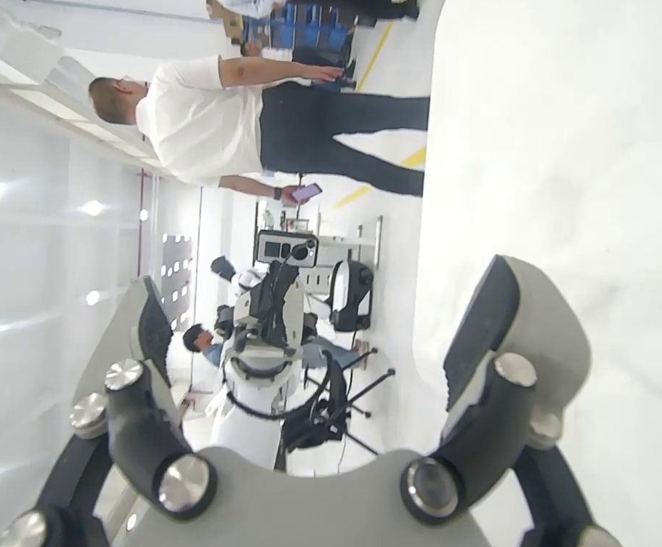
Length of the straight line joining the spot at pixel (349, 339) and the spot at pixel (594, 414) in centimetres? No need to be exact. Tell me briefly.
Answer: The spot at pixel (349, 339) and the spot at pixel (594, 414) are 345cm apart.
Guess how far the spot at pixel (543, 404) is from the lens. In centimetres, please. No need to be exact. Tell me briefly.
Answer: The range from the camera to the spot at pixel (543, 404) is 8cm.
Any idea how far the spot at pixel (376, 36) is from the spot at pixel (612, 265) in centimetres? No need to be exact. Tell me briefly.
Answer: The estimated distance from the spot at pixel (612, 265) to the spot at pixel (376, 36) is 412cm.
